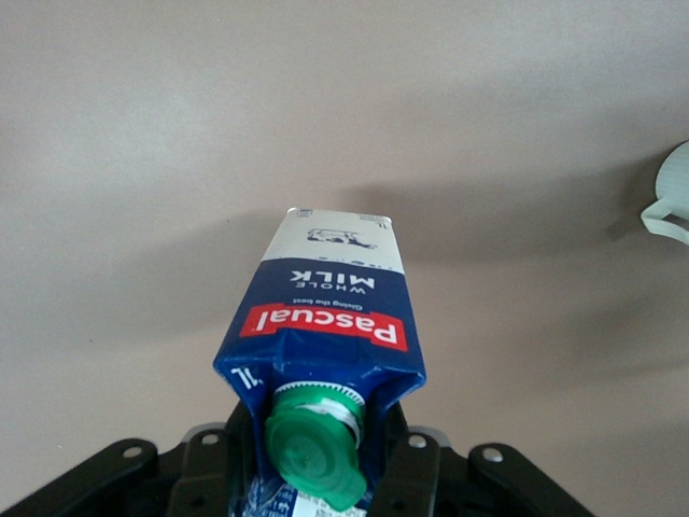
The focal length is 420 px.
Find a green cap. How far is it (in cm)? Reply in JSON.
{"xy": [309, 444], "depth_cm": 12.3}
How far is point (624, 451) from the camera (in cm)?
51.5
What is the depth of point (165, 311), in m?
0.44
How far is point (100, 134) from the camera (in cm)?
37.7
